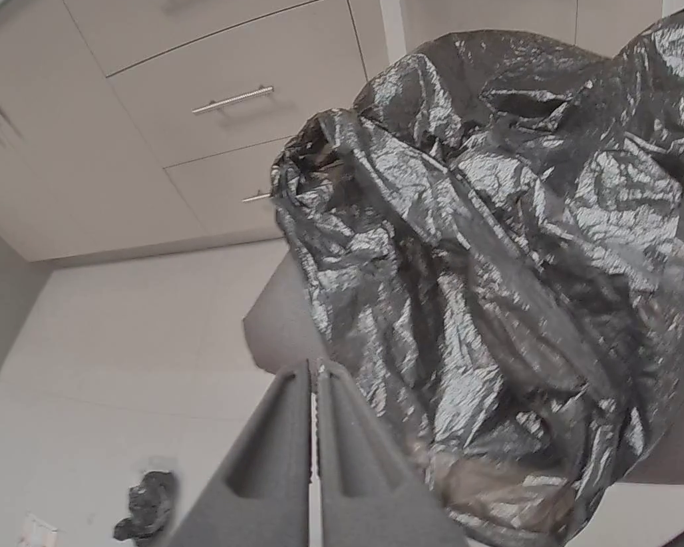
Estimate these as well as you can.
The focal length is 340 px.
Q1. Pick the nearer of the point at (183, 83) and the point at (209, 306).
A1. the point at (183, 83)

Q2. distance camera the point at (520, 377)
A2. ~156 mm

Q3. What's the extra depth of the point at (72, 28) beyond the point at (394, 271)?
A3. ~166 mm

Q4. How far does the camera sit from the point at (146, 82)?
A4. ~475 mm

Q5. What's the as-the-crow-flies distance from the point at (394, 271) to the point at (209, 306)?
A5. ~728 mm

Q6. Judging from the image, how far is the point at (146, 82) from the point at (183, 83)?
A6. ~72 mm

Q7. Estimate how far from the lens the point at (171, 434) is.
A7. ~659 mm

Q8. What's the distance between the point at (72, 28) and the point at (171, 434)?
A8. ~797 mm

